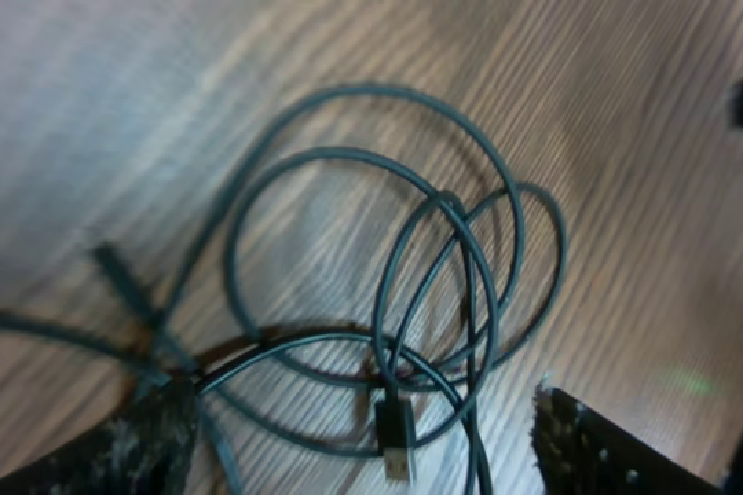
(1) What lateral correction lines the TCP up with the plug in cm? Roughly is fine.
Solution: right 1 cm
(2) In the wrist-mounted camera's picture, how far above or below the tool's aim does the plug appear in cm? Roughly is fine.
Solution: down 6 cm
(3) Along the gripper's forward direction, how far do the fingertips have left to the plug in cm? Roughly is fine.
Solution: 6 cm
